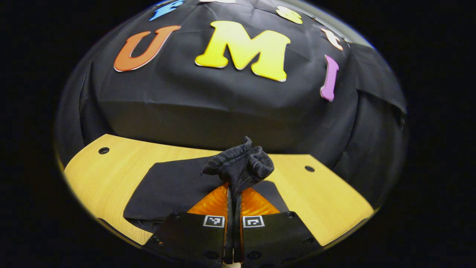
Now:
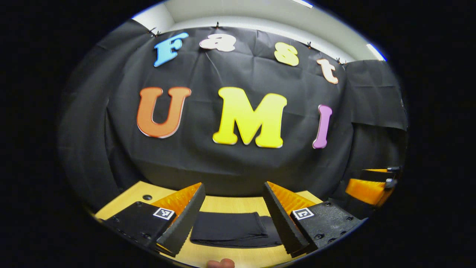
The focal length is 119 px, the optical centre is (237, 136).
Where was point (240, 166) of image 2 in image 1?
[229, 98]
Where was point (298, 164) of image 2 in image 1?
[303, 112]
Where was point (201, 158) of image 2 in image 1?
[176, 87]
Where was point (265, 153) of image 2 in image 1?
[263, 86]
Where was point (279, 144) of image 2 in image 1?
[282, 78]
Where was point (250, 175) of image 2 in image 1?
[242, 115]
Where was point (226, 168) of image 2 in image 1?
[208, 101]
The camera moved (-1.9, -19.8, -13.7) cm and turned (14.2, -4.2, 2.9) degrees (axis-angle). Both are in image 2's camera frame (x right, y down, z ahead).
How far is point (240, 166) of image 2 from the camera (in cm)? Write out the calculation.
Same point in image 1: (229, 98)
Lens distortion: too large to triangulate
Estimated depth ≈ 52.5 cm
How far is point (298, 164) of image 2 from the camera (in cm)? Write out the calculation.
Same point in image 1: (303, 112)
Lens distortion: too large to triangulate
Estimated depth ≈ 58.5 cm
